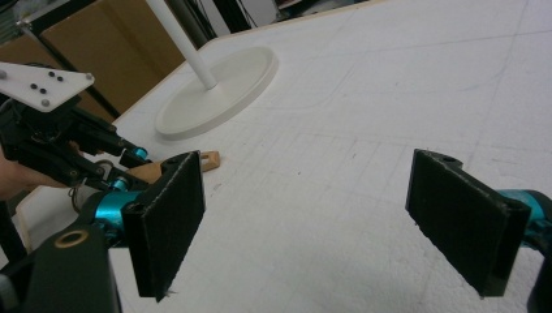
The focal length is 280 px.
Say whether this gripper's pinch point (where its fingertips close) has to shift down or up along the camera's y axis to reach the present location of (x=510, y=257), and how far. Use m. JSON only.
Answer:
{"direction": "down", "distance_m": 0.017}

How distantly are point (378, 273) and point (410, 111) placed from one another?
0.13 m

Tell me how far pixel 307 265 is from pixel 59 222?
1.185ft

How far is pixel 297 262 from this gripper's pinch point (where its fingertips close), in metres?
0.08

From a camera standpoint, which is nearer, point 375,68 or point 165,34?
point 375,68

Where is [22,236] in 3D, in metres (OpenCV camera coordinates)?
(-0.350, 0.112, 0.389)

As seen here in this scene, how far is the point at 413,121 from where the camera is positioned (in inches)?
8.26

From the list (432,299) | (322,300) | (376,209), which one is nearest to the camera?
(432,299)

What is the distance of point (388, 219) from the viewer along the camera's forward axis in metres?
0.17

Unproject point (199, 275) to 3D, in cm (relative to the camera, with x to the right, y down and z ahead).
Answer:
(-5.4, 8.5, 19.9)

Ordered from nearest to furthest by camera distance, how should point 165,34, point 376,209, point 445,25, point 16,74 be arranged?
point 376,209
point 16,74
point 445,25
point 165,34

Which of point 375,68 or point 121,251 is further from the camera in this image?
point 375,68

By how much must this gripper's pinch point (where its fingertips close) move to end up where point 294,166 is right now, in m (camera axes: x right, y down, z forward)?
(0.007, 0.002, 0.122)

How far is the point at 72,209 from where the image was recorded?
1.235ft

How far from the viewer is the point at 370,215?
173 millimetres

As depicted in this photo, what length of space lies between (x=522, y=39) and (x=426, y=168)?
8.39 inches

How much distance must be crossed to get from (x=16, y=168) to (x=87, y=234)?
307 mm

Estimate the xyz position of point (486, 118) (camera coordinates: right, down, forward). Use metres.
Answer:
(0.138, -0.025, 0.183)

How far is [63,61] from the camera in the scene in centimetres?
163.5

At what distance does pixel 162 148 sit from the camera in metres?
0.38

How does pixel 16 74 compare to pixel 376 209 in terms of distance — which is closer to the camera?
pixel 376 209

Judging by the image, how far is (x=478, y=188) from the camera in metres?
0.07

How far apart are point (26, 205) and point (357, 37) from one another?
57.8 centimetres

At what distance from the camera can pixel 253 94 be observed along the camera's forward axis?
354 millimetres

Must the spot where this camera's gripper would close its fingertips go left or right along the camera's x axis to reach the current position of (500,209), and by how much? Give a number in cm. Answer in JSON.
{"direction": "right", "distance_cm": 4.1}

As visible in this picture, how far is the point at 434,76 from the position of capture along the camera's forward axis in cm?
23.5
